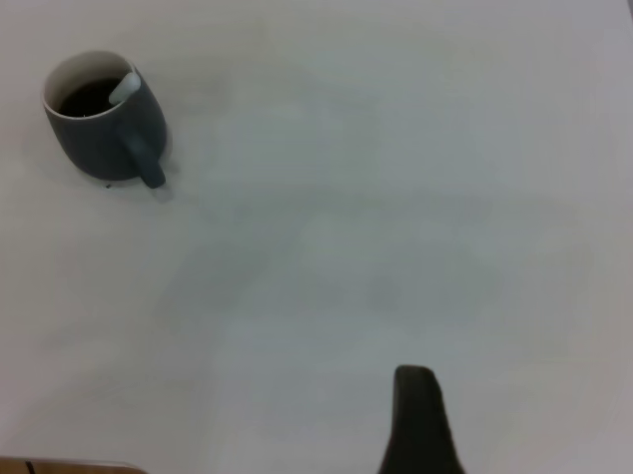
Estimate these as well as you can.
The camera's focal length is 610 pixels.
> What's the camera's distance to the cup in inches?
Close to 20.8 inches.
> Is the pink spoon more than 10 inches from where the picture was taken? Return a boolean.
I don't see the pink spoon anywhere in the frame.
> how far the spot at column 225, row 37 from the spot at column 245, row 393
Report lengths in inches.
Best guess: 16.0 inches.
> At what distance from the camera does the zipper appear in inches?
I can't see the zipper here.
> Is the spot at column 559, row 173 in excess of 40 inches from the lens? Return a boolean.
false
